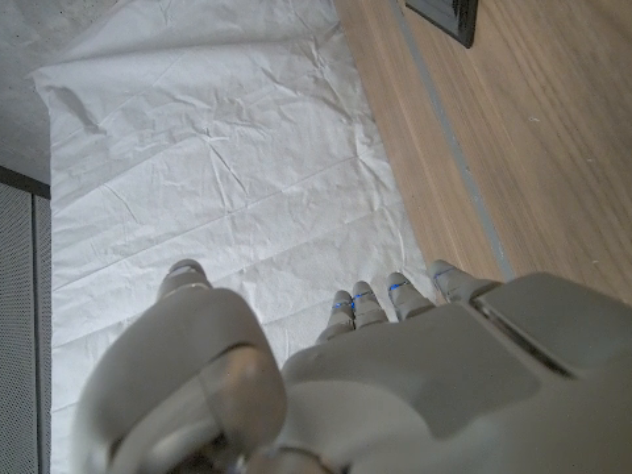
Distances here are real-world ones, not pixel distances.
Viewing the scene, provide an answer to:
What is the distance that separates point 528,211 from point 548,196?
0.02 m

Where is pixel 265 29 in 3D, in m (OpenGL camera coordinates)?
(-0.124, 0.450, -0.706)

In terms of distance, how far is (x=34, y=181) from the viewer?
137.0cm

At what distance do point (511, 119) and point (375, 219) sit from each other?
36.2 centimetres

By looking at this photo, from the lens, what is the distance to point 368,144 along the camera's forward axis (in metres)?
0.60

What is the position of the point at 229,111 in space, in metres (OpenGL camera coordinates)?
(-0.199, 0.261, -0.663)

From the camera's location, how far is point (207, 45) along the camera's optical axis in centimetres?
72.1

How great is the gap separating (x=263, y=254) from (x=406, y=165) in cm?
30.1

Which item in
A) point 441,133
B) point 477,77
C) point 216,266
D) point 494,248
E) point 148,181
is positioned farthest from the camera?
point 148,181

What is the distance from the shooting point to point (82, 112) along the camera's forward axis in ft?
2.53

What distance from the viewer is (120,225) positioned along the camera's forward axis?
2.149 ft

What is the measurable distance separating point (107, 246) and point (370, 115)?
64.7cm

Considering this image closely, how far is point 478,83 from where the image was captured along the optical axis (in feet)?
0.77

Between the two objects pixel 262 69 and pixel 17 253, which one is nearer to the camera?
pixel 262 69

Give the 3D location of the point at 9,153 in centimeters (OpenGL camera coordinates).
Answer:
(-134.3, 33.6, -119.7)

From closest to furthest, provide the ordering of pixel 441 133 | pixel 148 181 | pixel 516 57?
pixel 516 57
pixel 441 133
pixel 148 181

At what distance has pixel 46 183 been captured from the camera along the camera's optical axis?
4.671ft

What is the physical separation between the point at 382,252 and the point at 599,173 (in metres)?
0.40

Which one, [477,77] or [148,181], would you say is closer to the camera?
[477,77]

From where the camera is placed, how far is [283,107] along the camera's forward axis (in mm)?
640

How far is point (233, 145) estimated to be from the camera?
0.64 metres

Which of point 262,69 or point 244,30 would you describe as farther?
point 244,30

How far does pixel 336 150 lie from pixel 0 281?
1465 mm
